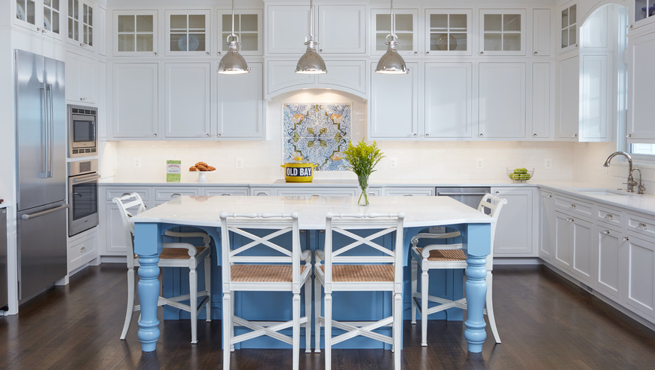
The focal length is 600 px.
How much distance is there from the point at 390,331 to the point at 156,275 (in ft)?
5.12

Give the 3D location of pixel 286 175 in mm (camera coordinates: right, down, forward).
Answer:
(-422, -93, 6253)

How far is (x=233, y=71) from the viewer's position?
4.34 metres

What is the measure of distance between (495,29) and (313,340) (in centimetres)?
418

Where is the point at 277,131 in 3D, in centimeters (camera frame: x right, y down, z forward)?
(-56, -60, 682)

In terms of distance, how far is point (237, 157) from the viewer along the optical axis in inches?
270

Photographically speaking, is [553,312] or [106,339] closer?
[106,339]

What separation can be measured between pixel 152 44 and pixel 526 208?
4313 millimetres

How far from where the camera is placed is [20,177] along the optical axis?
14.9 feet

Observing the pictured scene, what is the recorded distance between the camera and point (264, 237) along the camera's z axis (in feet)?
10.9

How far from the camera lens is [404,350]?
12.7 ft

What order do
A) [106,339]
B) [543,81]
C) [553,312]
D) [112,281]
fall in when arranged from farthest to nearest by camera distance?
1. [543,81]
2. [112,281]
3. [553,312]
4. [106,339]

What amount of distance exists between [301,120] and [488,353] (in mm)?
3732

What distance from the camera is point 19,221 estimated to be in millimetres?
4540

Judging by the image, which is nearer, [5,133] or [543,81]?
[5,133]

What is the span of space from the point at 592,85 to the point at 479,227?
2.99 m

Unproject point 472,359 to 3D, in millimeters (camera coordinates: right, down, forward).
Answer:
(876, 1060, 3689)

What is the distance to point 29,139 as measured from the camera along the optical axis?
4648 mm

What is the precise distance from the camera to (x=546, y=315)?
462 cm

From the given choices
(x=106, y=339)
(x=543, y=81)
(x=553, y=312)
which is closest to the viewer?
(x=106, y=339)

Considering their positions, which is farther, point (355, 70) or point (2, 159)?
point (355, 70)

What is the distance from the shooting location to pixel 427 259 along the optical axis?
12.9ft

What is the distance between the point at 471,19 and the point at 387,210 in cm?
336
